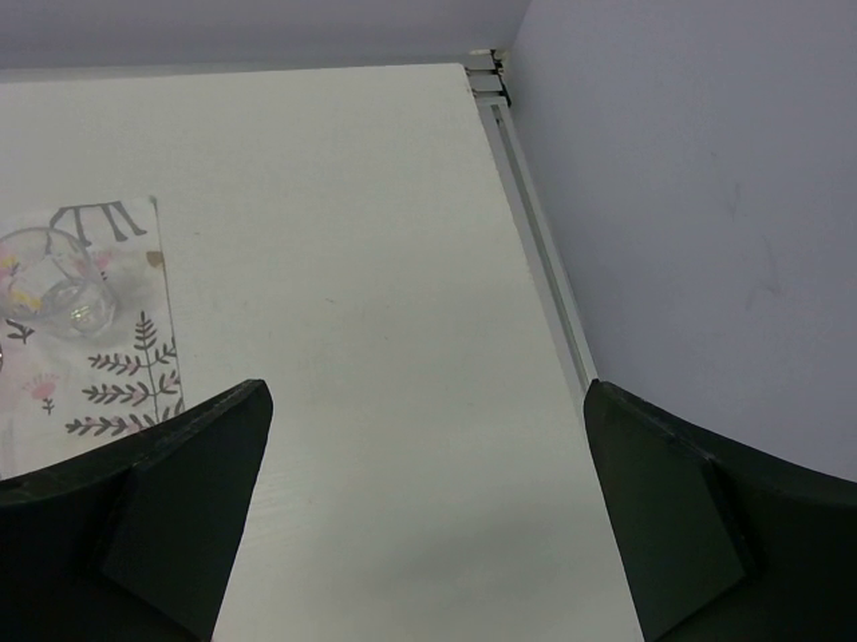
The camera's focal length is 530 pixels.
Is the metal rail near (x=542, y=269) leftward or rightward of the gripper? Right
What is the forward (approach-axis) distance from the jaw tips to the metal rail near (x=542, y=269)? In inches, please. 10.8 inches
